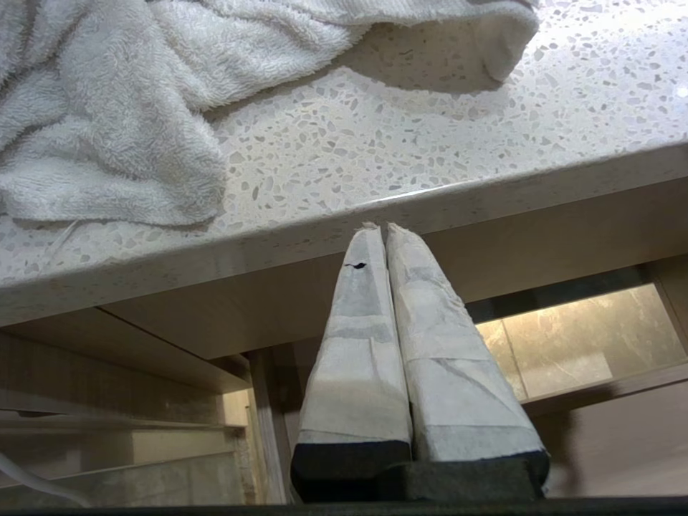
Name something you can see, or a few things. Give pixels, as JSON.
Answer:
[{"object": "bare floor", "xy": [593, 344]}]

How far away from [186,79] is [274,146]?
0.134 ft

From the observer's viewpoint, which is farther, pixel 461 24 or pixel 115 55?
pixel 461 24

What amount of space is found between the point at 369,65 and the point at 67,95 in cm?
11.4

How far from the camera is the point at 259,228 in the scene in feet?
0.547

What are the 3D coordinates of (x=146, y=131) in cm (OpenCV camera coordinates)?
(-6.8, -4.3, 15.9)

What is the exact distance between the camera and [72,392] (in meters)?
0.336

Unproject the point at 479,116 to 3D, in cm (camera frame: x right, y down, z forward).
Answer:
(5.3, -5.5, 18.0)

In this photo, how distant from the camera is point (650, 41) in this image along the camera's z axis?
0.198 metres

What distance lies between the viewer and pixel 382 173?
169 mm

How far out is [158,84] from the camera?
6.21 inches

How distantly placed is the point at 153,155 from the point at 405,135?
0.092 metres

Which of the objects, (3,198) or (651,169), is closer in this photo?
(3,198)

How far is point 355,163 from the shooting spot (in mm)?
171

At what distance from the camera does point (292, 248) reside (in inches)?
7.19

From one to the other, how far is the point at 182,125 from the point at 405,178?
7.9 centimetres

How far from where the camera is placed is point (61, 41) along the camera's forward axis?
16.1 cm
